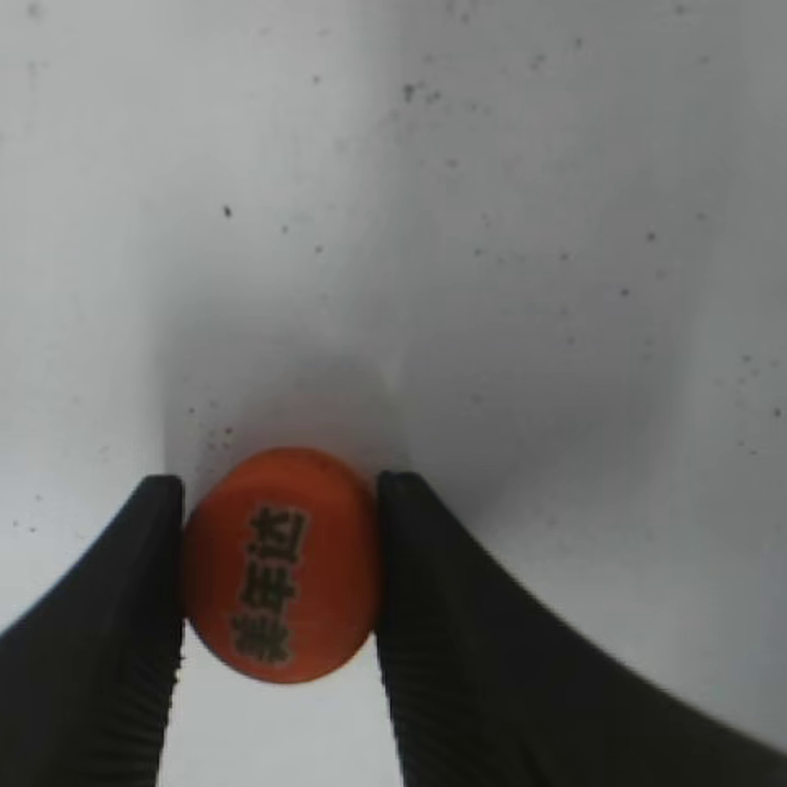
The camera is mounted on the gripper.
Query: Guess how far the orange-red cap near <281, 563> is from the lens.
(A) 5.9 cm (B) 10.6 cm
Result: B
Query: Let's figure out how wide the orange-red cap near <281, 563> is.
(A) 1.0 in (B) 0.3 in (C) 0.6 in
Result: A
